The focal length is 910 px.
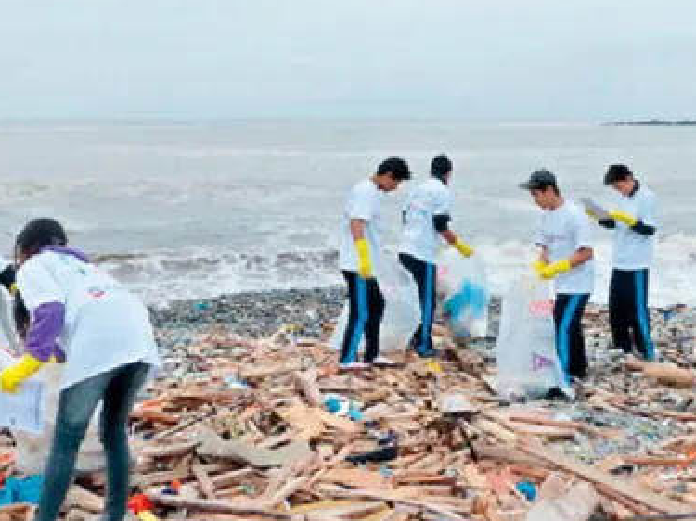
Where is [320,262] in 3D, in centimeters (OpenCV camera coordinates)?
(-62, 4, 2096)

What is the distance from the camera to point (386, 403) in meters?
7.04

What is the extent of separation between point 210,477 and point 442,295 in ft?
15.2

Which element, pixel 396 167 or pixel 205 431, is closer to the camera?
pixel 205 431

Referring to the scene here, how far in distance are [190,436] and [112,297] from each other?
201 cm

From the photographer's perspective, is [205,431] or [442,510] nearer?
[442,510]

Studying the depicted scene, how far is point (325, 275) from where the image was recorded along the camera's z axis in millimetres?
19592

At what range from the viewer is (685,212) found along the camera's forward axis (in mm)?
31276

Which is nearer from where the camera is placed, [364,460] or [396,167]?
[364,460]

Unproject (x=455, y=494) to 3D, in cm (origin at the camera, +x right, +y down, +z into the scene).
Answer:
(60, 130, 505)

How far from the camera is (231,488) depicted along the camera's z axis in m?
5.21

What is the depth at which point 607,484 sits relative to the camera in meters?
5.01

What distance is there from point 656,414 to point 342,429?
99.4 inches

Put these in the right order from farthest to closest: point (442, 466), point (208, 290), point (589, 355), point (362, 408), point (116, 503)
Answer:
point (208, 290), point (589, 355), point (362, 408), point (442, 466), point (116, 503)

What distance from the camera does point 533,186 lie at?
7.32 metres

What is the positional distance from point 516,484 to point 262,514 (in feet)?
4.82

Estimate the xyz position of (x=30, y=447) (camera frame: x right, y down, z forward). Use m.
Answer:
(-1.74, 1.04, 5.21)

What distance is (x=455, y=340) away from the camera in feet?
31.3

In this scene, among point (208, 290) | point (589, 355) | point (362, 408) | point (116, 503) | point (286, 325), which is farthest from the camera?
point (208, 290)

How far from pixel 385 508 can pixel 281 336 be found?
6.71m

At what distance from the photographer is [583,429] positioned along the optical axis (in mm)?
6314

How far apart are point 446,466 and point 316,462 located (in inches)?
30.6

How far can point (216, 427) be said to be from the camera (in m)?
6.04
